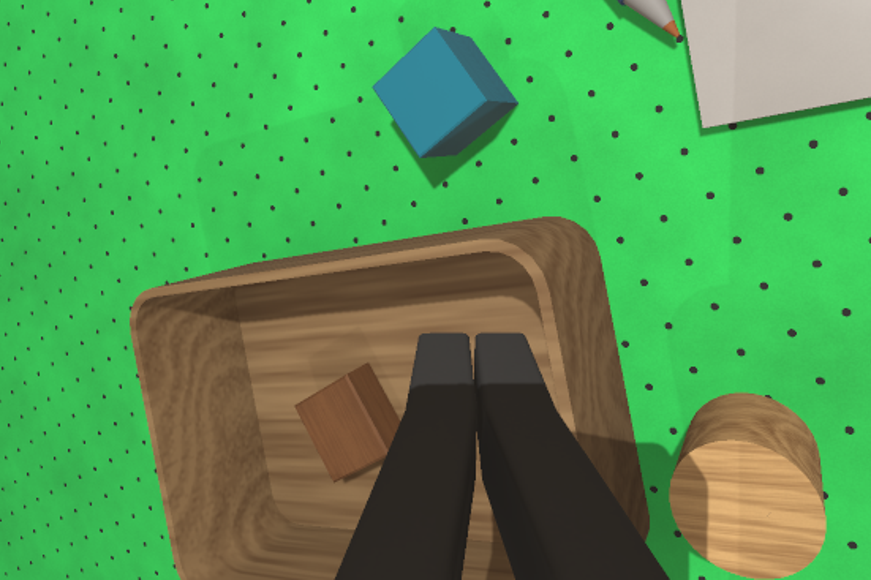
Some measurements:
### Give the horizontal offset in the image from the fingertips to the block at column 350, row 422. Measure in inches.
1.7 to the left

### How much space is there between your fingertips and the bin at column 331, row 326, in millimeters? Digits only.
219

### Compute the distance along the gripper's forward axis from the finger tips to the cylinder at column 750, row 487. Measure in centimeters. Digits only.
5.9

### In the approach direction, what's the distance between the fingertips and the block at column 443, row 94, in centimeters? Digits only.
14.9

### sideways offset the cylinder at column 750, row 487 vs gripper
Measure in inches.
3.7 to the right

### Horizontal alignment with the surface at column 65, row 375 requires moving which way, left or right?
left

